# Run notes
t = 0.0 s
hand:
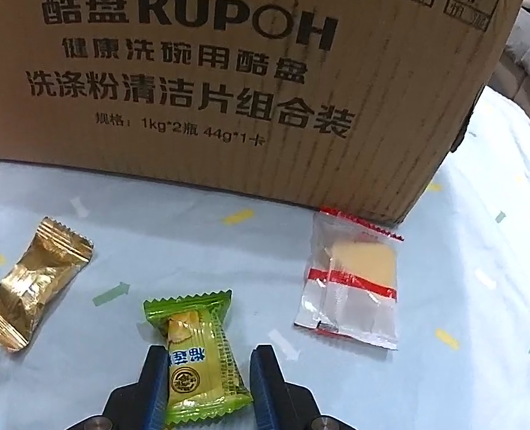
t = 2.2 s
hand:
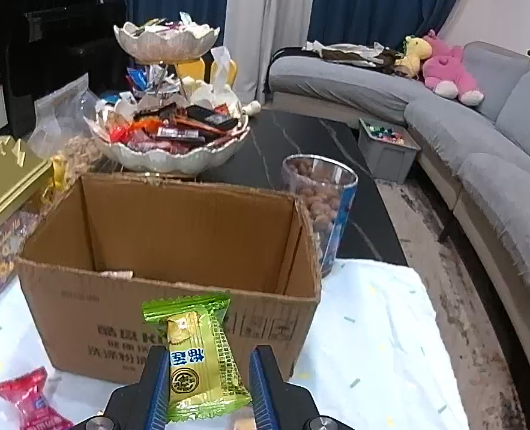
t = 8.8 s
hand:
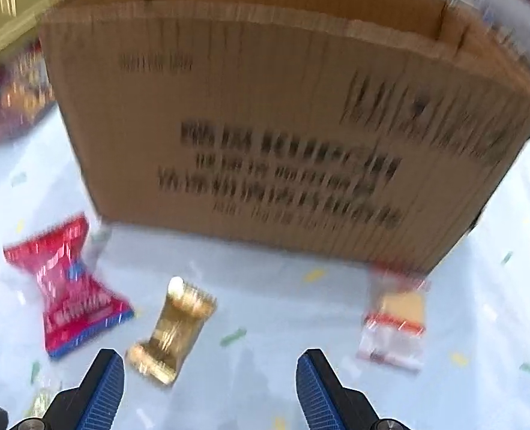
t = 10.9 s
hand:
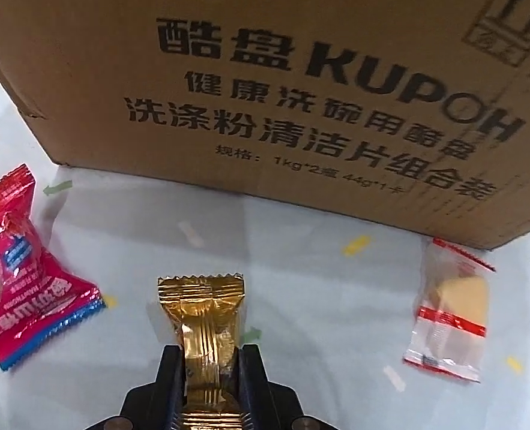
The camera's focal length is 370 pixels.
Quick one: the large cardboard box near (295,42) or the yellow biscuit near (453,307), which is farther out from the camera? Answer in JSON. {"value": "yellow biscuit"}
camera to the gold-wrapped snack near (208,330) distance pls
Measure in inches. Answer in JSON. {"value_in": 4.5}
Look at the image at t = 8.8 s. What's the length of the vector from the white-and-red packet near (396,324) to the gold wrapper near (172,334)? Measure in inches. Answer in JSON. {"value_in": 5.1}
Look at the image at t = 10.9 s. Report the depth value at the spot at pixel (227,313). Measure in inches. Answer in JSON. {"value_in": 4.6}
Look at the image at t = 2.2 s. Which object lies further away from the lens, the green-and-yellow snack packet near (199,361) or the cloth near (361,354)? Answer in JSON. {"value": "cloth"}
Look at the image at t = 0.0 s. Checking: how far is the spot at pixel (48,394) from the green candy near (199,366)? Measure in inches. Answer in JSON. {"value_in": 2.3}
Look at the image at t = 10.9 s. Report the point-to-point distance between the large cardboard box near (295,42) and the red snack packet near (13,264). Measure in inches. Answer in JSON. {"value_in": 4.8}
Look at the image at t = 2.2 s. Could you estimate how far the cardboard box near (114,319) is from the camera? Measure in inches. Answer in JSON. {"value_in": 10.0}
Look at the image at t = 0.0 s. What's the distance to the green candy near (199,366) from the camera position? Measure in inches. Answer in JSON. {"value_in": 4.3}
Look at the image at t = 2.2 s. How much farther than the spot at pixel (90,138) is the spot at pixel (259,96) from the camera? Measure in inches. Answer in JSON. {"value_in": 71.9}
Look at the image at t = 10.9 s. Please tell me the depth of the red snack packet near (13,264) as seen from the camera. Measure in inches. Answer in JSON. {"value_in": 4.5}
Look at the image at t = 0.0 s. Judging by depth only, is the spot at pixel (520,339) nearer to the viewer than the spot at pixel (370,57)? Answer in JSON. {"value": false}
